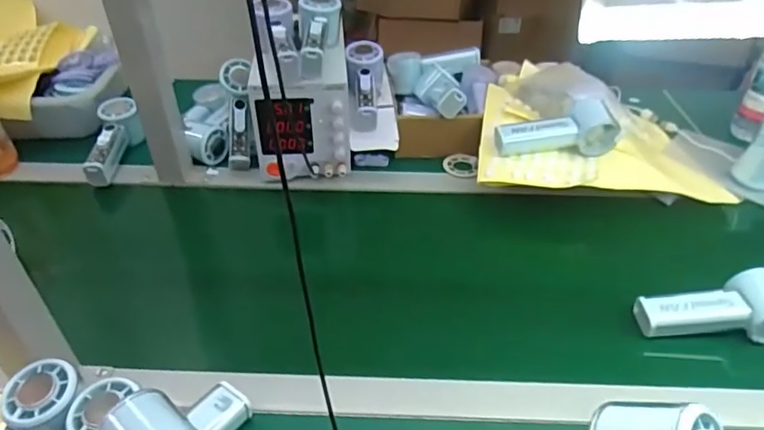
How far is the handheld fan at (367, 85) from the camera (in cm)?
78.0
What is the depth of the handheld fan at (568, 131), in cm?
70.2
